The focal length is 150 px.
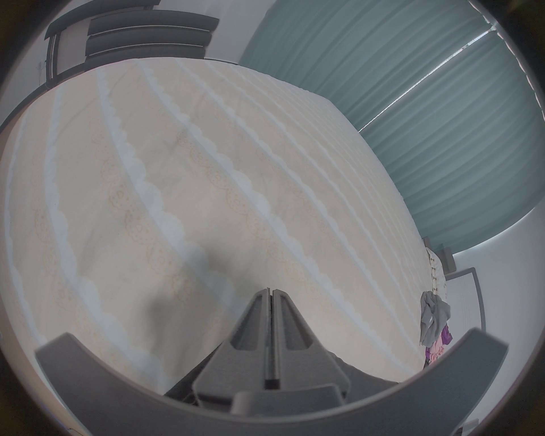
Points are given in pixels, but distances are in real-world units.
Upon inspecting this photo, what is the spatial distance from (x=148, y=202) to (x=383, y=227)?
17.85 inches

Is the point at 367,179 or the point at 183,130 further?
the point at 367,179

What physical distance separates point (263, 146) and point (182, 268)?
17.5cm

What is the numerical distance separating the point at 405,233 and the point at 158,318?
77.9 centimetres

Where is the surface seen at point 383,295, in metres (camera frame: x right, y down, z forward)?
(0.212, 0.146, 0.218)

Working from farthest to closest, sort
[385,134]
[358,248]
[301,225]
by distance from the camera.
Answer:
[385,134]
[358,248]
[301,225]

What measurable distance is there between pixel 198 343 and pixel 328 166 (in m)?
0.32

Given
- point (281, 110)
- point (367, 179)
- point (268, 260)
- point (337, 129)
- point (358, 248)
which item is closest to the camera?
point (268, 260)

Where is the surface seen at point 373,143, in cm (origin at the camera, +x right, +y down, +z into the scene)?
(90.1, -66.0, 106.7)

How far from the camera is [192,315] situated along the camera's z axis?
3.22 inches

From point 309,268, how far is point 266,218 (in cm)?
7.0

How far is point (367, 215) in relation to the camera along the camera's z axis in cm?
29.6

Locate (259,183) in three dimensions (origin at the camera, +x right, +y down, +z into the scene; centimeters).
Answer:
(-1.4, -3.8, 15.9)

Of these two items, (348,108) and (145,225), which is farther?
(348,108)

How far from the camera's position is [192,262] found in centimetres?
9.6

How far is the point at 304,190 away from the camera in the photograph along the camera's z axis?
0.652 ft

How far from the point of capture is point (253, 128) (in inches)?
7.80

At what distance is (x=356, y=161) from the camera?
0.44 meters

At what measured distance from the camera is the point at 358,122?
1053 mm

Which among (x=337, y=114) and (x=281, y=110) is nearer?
(x=281, y=110)

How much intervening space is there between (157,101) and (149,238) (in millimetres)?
176

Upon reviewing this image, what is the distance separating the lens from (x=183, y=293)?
85 millimetres

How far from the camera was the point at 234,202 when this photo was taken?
0.13 meters
